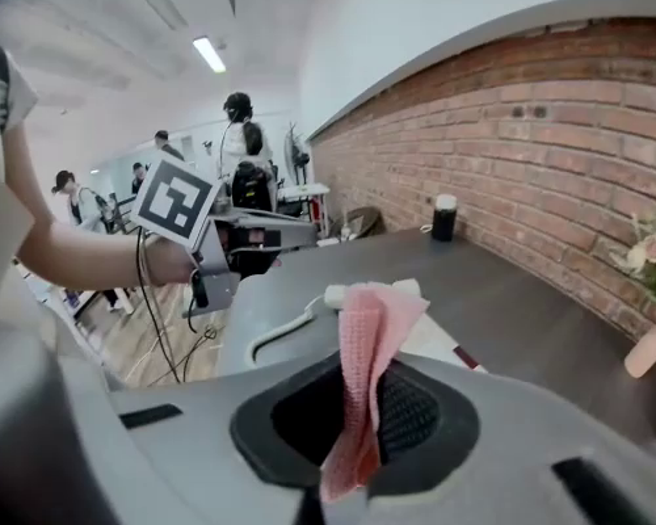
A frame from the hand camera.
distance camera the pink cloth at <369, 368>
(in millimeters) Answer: The pink cloth at <369, 368> sits about 87 mm away.
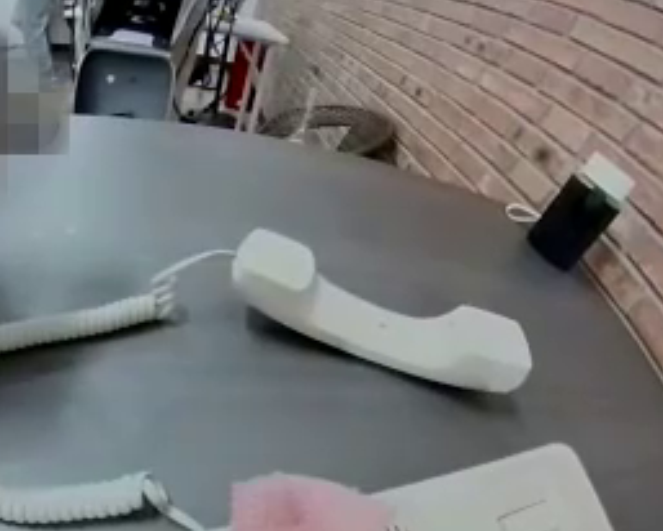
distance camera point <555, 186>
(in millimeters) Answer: Point <555, 186> sits about 708 mm away.
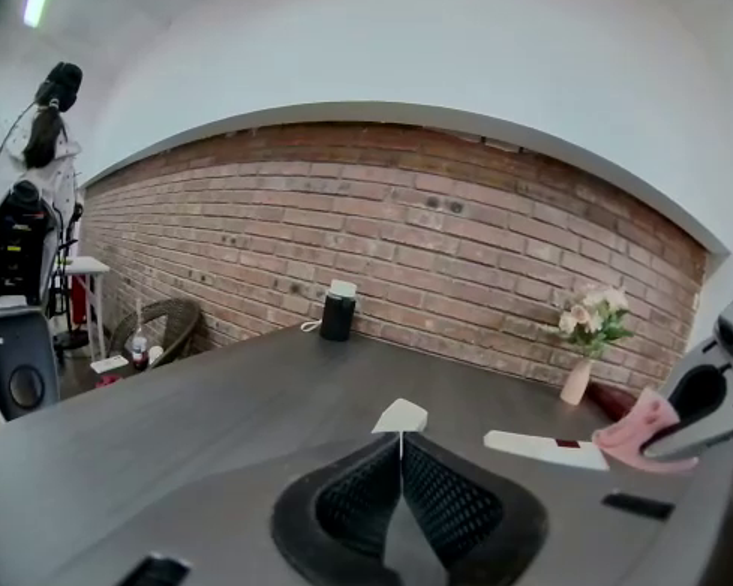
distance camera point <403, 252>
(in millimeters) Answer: Point <403, 252> sits about 665 mm away.
